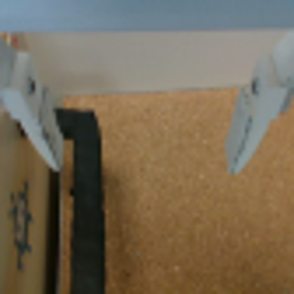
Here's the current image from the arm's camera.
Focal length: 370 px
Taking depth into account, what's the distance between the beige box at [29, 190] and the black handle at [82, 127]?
3.8 inches.

